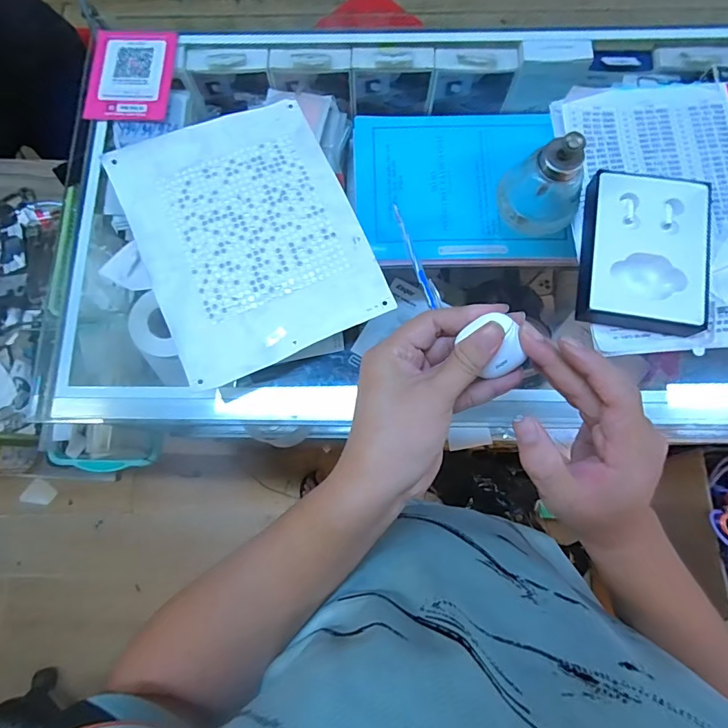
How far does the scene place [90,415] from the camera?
0.480 m

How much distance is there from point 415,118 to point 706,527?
2.955ft

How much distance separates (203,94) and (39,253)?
0.447 m

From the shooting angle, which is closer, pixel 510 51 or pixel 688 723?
pixel 688 723

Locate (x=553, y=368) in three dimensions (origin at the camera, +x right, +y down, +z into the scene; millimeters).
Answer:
(125, 3, 293)

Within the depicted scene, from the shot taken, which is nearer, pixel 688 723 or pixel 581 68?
pixel 688 723

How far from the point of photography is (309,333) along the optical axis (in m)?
0.426

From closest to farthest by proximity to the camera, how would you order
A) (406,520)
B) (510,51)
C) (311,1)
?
(406,520) < (510,51) < (311,1)

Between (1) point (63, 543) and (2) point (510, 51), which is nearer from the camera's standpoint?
(2) point (510, 51)

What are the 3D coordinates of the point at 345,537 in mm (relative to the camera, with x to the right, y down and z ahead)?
(-12, 112, 288)

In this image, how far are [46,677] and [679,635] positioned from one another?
1687 millimetres

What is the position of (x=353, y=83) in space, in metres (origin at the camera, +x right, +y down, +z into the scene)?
(-0.013, -0.354, 0.559)

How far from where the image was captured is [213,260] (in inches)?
16.86

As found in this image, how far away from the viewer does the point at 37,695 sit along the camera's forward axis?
4.174 feet

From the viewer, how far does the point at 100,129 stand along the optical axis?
0.523 m

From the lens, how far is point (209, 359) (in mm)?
418

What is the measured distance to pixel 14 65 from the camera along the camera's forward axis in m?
0.940

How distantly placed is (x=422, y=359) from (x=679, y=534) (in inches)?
33.56

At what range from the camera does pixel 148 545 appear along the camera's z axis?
1.418 metres

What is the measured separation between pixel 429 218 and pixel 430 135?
0.123 meters

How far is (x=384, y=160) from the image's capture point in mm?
593

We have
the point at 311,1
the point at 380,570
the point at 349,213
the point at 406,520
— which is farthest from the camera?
the point at 311,1

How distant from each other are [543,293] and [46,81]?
1.188m
